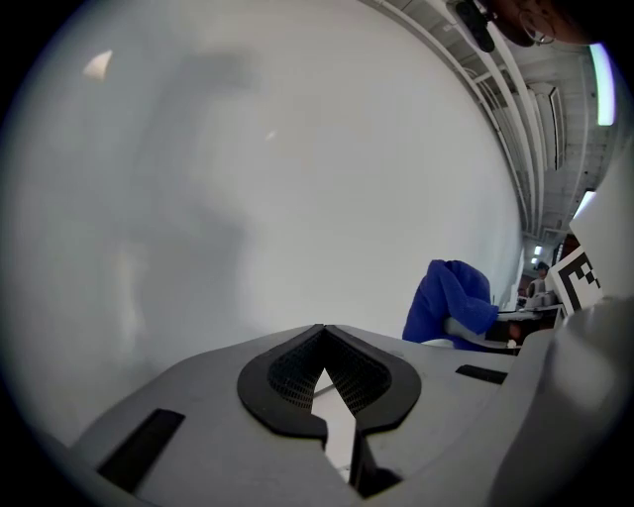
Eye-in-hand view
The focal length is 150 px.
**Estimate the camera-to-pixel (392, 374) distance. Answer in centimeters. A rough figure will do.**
5 cm

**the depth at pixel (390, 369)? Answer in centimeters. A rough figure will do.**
5 cm

